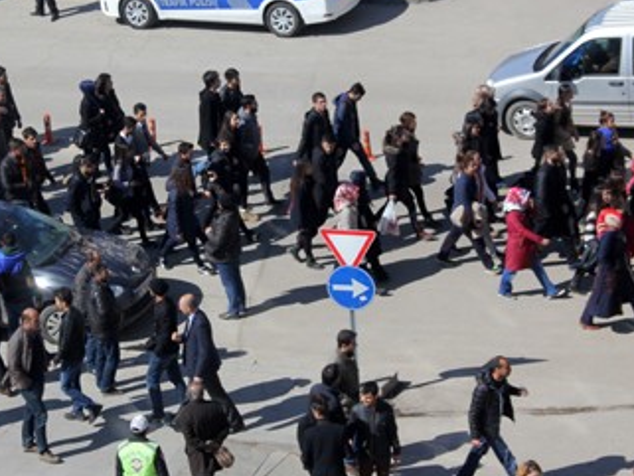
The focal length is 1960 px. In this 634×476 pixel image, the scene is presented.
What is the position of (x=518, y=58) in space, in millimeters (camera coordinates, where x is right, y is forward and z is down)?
(2625, 25492, -2342)

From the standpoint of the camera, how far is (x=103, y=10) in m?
30.1

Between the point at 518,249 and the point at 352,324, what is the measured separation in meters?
2.82

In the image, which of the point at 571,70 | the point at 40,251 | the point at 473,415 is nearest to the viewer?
the point at 473,415

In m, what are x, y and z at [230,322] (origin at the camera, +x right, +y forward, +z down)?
(-0.93, 20.97, 0.91)

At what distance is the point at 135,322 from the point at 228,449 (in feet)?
10.7

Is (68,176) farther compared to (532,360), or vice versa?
(68,176)

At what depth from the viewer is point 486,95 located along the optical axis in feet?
74.8

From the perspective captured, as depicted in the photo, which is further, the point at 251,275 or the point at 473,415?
the point at 251,275

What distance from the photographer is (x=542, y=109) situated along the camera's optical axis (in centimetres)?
2270

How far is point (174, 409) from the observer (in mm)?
19224

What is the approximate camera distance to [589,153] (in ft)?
71.9

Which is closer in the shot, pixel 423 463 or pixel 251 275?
pixel 423 463

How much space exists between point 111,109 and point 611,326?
23.8ft

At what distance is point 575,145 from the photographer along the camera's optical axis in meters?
24.0

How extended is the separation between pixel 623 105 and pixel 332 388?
896 cm

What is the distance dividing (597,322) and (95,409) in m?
5.31

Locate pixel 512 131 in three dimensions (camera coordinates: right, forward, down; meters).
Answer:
(2.51, 25.12, -1.37)

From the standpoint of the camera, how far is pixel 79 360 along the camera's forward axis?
18650 millimetres

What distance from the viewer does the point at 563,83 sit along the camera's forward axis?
24.4m

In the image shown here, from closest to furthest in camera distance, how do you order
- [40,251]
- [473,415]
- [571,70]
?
[473,415] → [40,251] → [571,70]

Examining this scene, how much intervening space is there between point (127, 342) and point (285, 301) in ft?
6.15

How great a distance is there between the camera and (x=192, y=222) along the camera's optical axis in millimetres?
21905
